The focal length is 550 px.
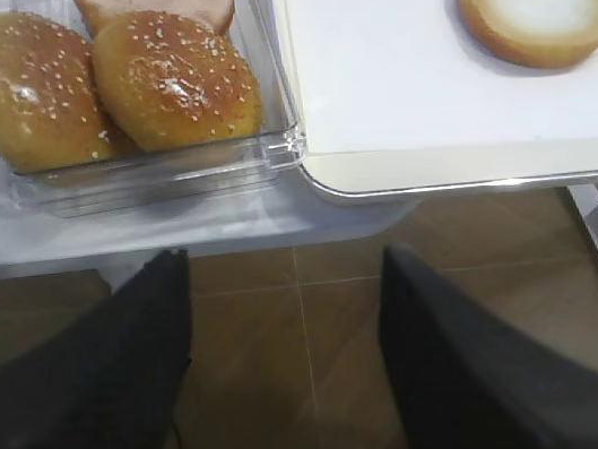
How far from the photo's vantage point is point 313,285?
1.209 metres

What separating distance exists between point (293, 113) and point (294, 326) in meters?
0.925

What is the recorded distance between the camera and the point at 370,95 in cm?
33.5

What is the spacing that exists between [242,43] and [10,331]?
3.233ft

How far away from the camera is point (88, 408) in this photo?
0.209ft

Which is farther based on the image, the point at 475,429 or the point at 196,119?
the point at 196,119

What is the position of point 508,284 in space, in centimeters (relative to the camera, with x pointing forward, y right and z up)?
(121.1, 44.3, -12.5)

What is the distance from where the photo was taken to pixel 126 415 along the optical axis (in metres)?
0.078

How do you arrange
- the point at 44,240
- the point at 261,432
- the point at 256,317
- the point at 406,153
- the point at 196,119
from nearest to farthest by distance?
the point at 196,119 → the point at 44,240 → the point at 406,153 → the point at 261,432 → the point at 256,317

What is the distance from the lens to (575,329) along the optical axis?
1173mm

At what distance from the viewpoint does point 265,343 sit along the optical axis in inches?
45.23

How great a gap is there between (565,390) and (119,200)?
0.784ft

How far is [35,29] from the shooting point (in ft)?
0.811

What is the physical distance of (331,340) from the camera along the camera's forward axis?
1.159m

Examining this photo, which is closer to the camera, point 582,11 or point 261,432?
point 582,11

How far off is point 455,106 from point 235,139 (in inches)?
5.97

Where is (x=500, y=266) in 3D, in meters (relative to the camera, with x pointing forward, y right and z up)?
(1.229, 0.434, -0.088)

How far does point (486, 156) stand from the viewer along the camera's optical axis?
0.317 m

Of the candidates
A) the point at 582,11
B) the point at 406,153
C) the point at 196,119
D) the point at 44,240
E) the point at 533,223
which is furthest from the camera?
the point at 533,223

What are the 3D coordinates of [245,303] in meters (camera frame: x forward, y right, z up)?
(1.184, -0.113, -0.166)

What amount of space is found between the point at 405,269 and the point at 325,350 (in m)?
1.072

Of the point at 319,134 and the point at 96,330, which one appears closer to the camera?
the point at 96,330

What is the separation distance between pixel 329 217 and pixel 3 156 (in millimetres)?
158
